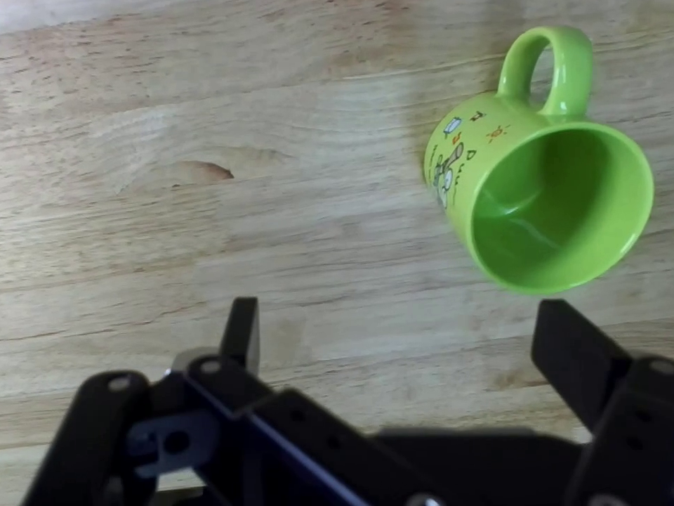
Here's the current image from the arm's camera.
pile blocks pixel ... no pile blocks in this image
